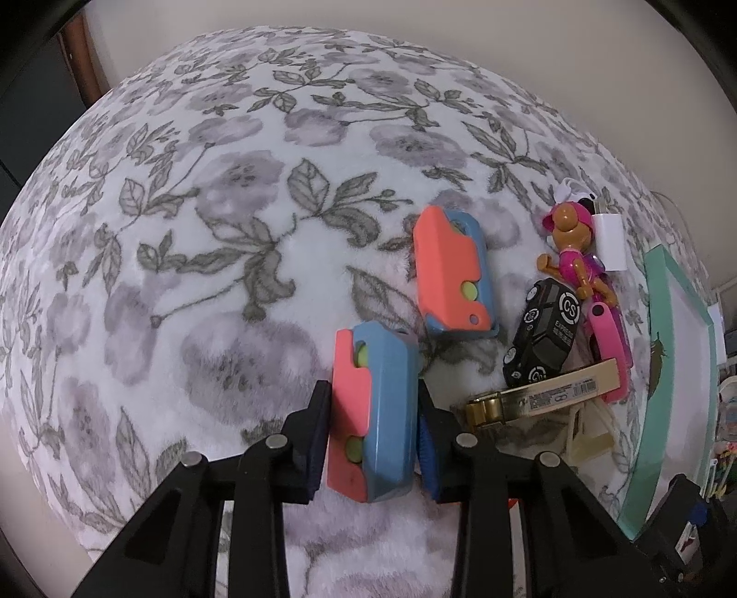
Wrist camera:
- direct distance the floral blanket located at (221, 221)–the blue-and-coral toy case located at (373, 414) (cm): 14.0
- the black toy car located at (544, 336) depth (from camera) (cm): 12.7
- farther from lens, point (311, 371) or the blue-and-coral toy case located at (373, 414): point (311, 371)
- the floral blanket located at (221, 221) depth estimate (cm): 14.9
- point (204, 130) distance from lens (cm): 17.4
- point (225, 257) range from camera (cm): 14.3
- distance from camera to point (486, 532) (cm): 4.5
- measured distance the black toy car located at (544, 336) to point (506, 186) (cm): 12.8
